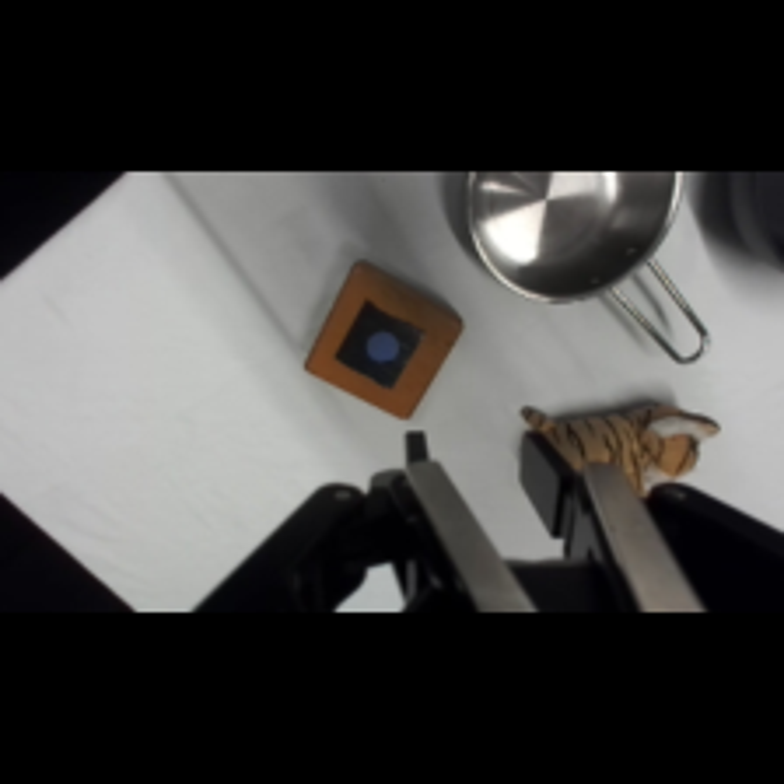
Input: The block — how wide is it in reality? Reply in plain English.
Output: Close to 3.5 inches.
